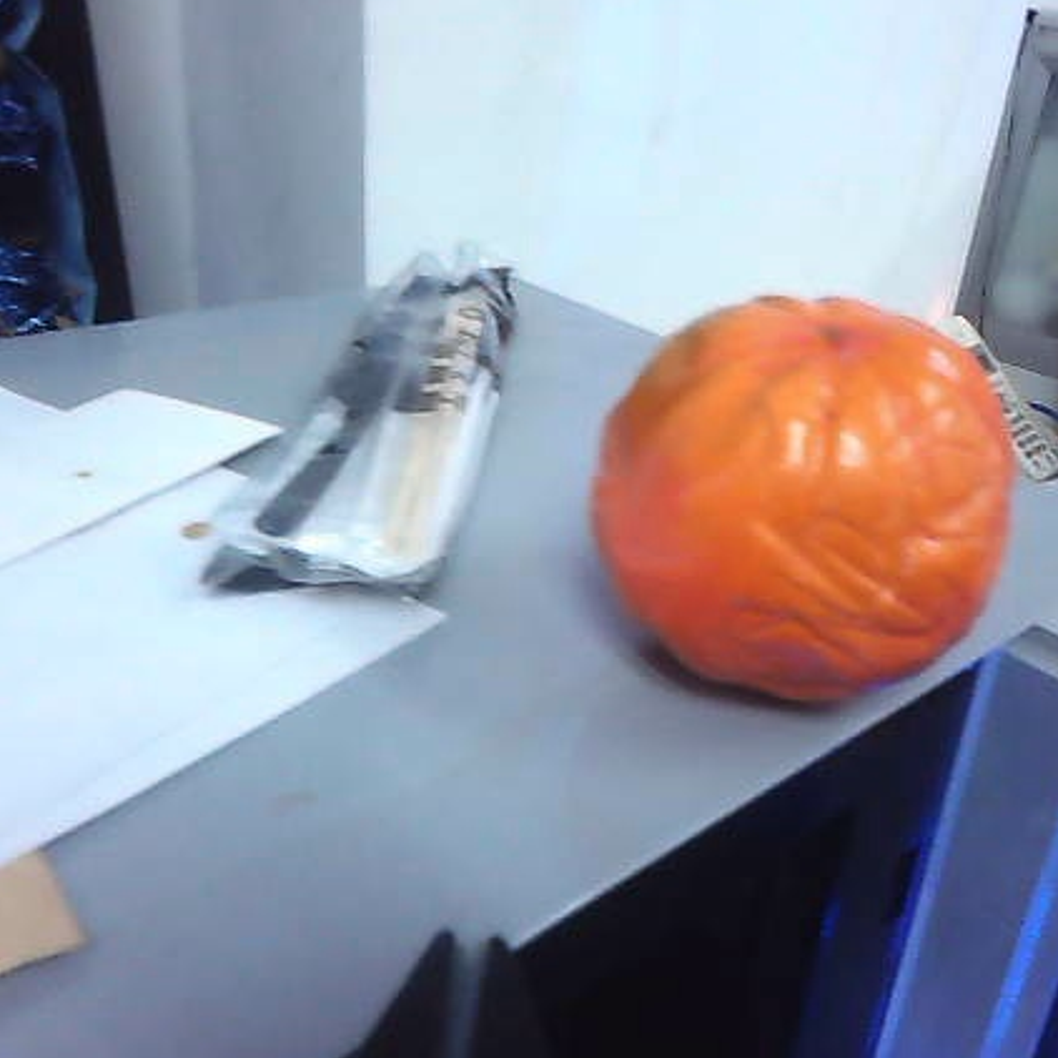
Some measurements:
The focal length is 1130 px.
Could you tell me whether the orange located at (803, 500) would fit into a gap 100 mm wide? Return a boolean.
true
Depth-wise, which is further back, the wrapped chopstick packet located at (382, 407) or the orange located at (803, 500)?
wrapped chopstick packet
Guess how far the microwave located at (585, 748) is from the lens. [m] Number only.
0.199
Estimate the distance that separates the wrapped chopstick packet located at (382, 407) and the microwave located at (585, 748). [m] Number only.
0.137
